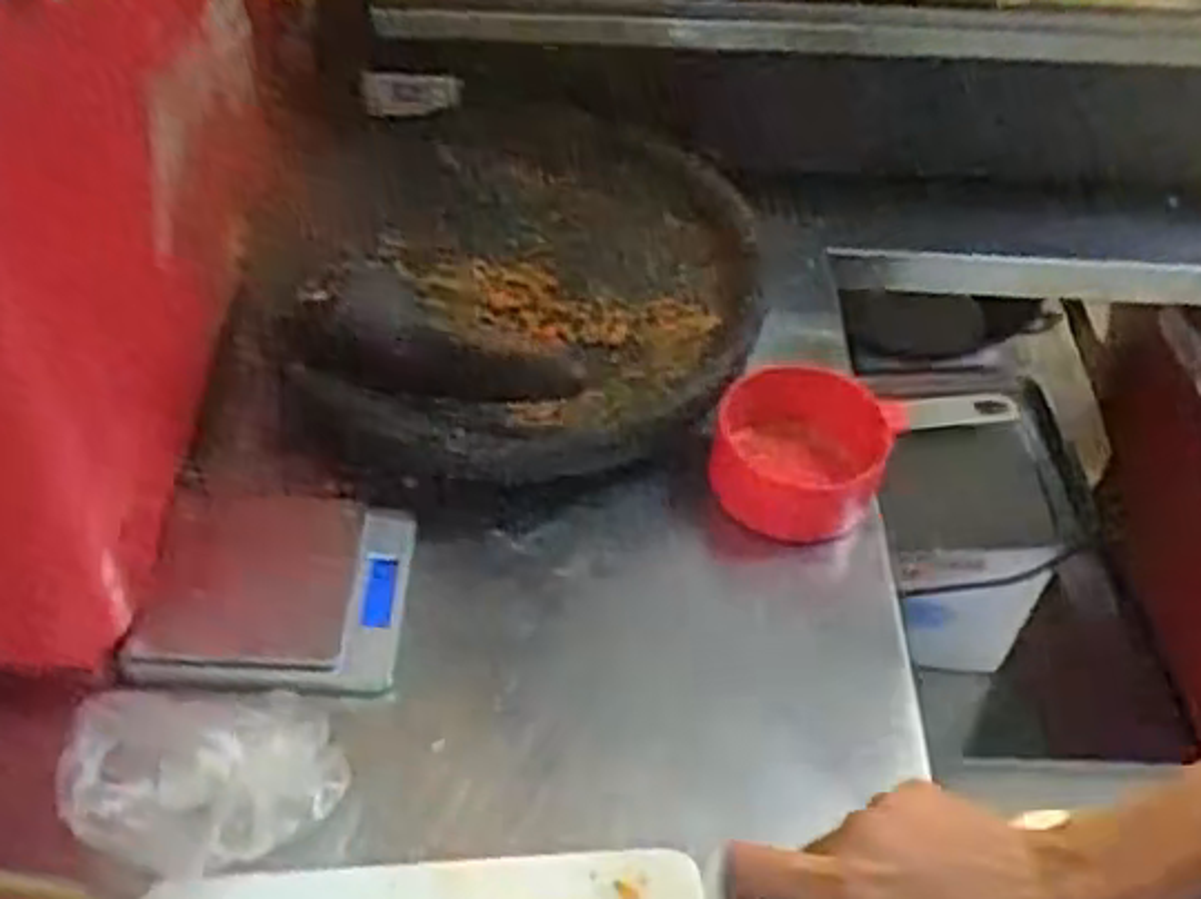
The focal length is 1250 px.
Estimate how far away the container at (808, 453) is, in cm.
67.7
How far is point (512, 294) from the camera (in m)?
0.693
